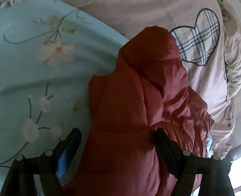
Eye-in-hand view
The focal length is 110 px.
| camera range to the point at (214, 97) | 46.4 centimeters |
| line length the red puffer jacket at (141, 111) to the point at (183, 99) | 11.4 centimeters |
| the red puffer jacket at (141, 111) camera depth | 11.3 centimeters |
| distance camera to the point at (97, 139) | 10.1 centimeters |
| closest between the point at (166, 29) and the point at (80, 193) | The point at (80, 193) |
| the point at (31, 76) camera range | 12.4 centimeters |
| dist the point at (214, 97) to the point at (31, 76) | 72.4 centimeters |
